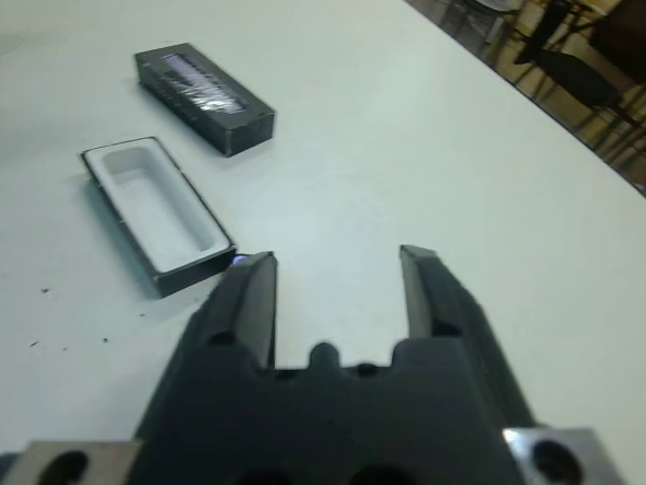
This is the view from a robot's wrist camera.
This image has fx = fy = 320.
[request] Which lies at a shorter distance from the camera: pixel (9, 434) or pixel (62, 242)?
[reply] Pixel (9, 434).
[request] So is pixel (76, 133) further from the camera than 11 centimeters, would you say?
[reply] Yes.
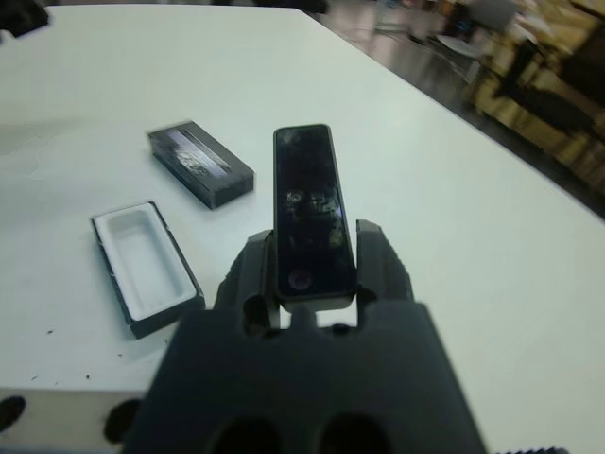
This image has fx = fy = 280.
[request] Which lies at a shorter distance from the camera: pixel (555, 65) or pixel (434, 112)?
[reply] Pixel (434, 112).
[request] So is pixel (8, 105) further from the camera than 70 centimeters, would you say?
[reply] No.
